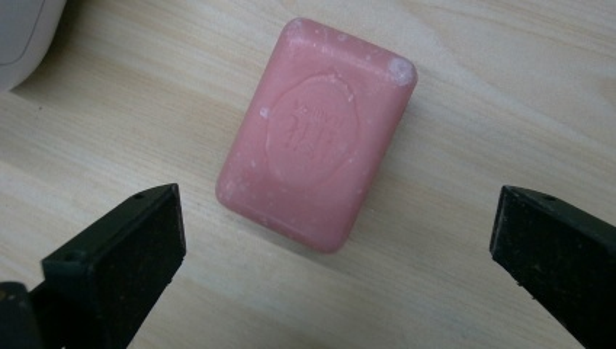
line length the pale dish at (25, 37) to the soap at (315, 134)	11.6 cm.
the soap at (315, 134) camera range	11.2 cm.
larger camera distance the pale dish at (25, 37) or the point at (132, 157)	The point at (132, 157).
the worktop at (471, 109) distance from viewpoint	13.3 cm.
